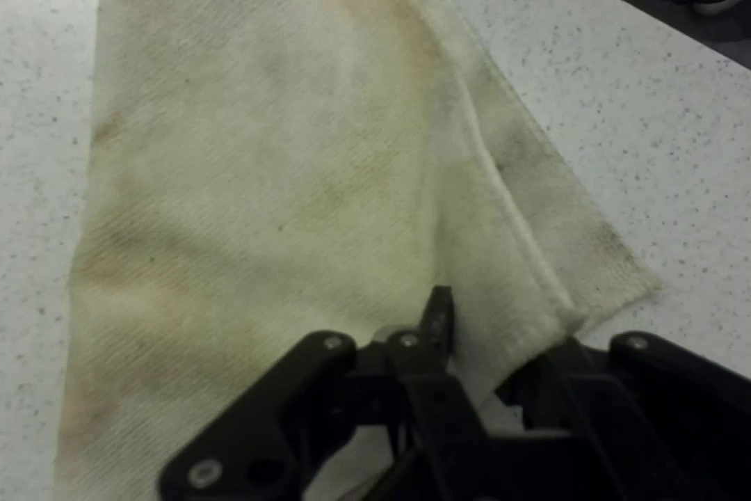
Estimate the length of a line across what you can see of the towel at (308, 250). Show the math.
Real span ≈ 20.3 cm
Endpoints: (76, 250), (627, 250)
Span in the image = 627 − 76 = 551 px
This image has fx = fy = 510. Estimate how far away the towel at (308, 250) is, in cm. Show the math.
Depth = focal length × real span / span in the image = 510 × 20.3 / 551 = 18.8 cm
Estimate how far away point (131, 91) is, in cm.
17.4
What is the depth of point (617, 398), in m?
0.097
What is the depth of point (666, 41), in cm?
19.8
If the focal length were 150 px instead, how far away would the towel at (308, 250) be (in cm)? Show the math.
Depth = focal length × real span / span in the image = 150 × 20.3 / 551 = 5.5 cm
